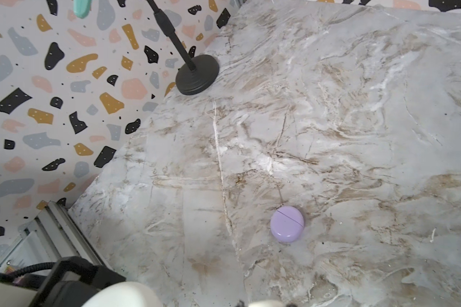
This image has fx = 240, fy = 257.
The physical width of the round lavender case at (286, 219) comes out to 48 mm.
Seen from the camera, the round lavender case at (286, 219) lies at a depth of 349 mm.
